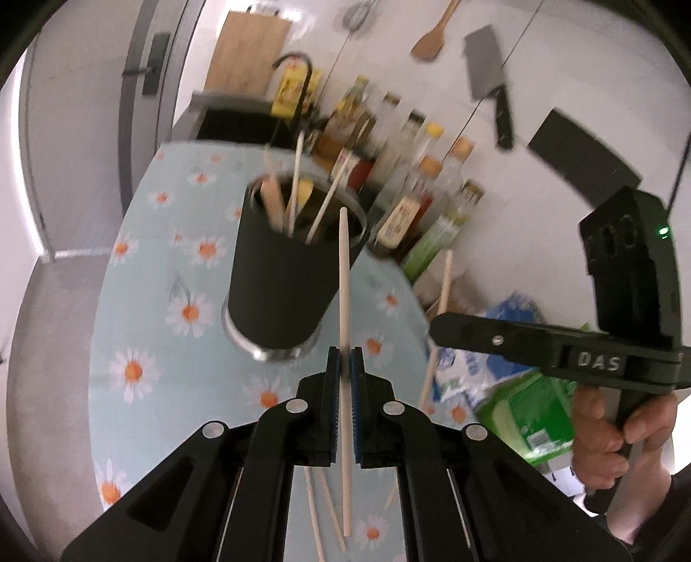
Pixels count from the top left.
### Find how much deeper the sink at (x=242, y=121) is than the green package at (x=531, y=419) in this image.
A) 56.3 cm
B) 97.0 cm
A

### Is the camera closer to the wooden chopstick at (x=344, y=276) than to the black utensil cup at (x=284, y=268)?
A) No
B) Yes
B

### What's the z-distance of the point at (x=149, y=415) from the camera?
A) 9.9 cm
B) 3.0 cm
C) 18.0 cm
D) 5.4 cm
C

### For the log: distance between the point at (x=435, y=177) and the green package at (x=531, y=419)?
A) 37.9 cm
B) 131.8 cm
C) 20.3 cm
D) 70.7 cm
A

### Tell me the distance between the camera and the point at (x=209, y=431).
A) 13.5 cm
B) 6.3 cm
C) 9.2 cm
B

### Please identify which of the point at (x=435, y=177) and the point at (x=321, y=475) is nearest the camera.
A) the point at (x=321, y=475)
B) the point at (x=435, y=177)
A

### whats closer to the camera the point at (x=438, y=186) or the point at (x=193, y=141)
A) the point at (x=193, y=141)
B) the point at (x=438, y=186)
B

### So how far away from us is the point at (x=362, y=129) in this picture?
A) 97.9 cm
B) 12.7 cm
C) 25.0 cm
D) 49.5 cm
D

